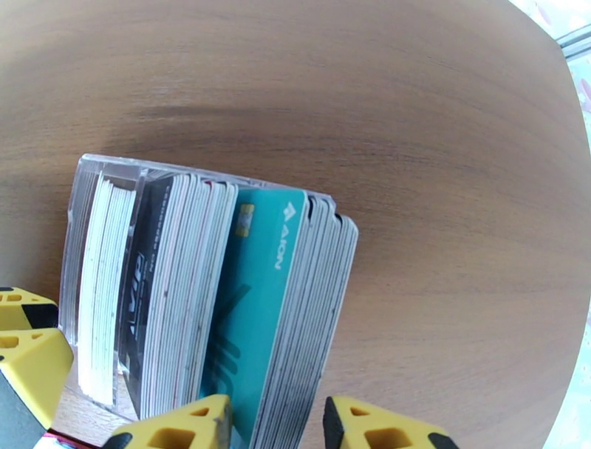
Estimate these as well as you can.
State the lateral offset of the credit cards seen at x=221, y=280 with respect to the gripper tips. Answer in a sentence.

To be in line with the credit cards seen at x=221, y=280, the fingertips should slide 0.026m left.

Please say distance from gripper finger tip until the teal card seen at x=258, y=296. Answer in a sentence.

The teal card seen at x=258, y=296 lies roughly 0.035m from the fingertips.

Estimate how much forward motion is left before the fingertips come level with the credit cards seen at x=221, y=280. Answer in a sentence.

Along the tool axis, the credit cards seen at x=221, y=280 sits beyond the tool tip by 0.031m.

